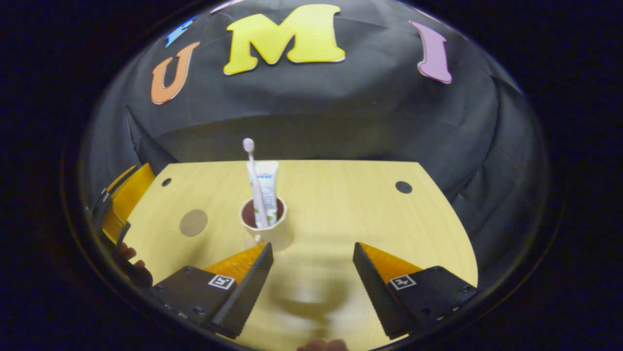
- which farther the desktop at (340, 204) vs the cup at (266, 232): the desktop
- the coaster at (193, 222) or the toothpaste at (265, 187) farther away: the coaster
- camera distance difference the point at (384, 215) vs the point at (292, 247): 4.8 cm
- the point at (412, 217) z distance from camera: 32.0 cm
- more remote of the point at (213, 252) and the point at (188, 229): the point at (188, 229)
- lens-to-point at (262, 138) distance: 47.1 cm
